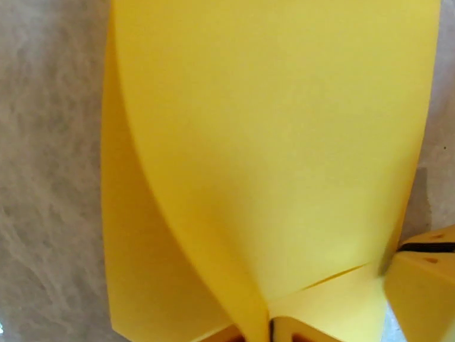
Relative to the gripper's current aim, how far over and up or down is the yellow paper at (275,30)? -> 1 cm right and 6 cm up
What's the approach-axis offset to the yellow paper at (275,30) from the fingertips? -> around 3 cm
